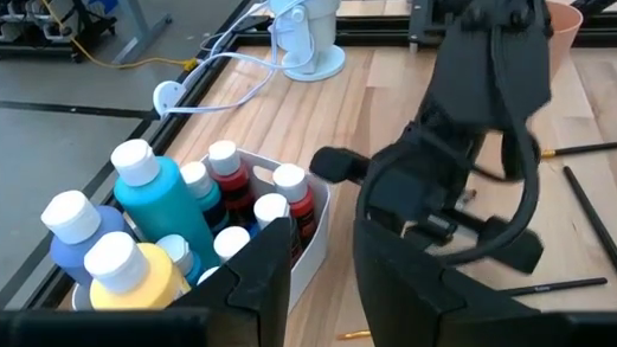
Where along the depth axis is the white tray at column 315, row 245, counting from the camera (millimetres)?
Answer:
326
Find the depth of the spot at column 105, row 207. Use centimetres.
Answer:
25.5
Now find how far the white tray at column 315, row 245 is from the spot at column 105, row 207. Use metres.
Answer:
0.165
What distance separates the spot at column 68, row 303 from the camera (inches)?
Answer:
14.4
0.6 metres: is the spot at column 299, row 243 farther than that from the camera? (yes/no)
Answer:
No.
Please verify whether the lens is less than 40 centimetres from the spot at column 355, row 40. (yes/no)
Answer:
No.
